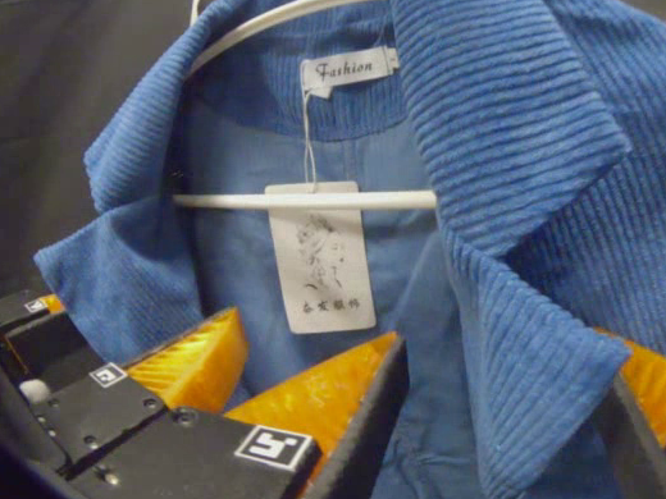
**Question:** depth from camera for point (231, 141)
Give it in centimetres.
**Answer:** 20.8 cm

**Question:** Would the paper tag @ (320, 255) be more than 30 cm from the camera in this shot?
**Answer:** nope

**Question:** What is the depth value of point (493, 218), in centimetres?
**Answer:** 10.3 cm

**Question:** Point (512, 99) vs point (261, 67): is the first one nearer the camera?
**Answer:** yep

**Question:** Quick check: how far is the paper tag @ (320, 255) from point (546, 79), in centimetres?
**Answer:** 15.1 cm

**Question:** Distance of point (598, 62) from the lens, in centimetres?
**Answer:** 9.1 cm

